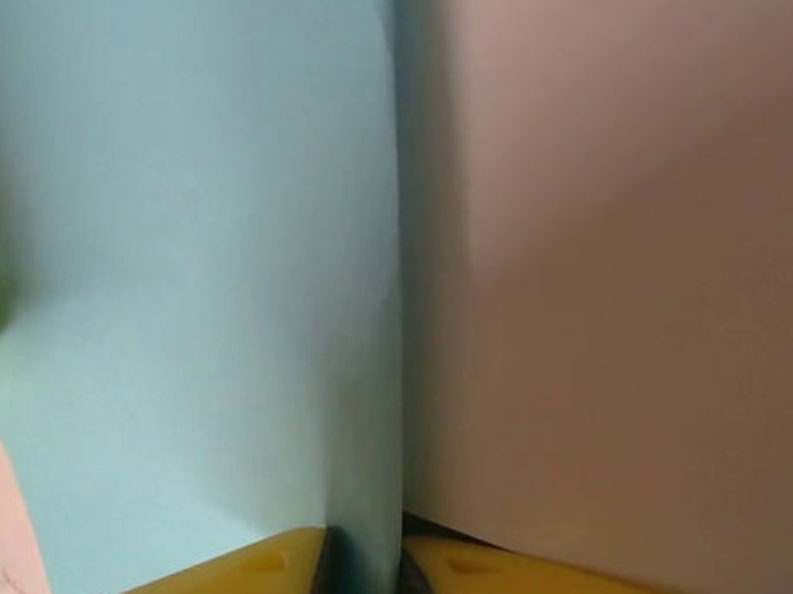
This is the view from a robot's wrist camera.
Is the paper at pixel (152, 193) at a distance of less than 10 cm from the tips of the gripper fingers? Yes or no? Yes.
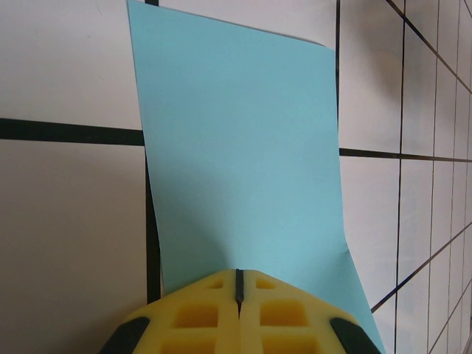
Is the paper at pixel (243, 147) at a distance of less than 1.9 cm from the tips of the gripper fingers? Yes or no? No.
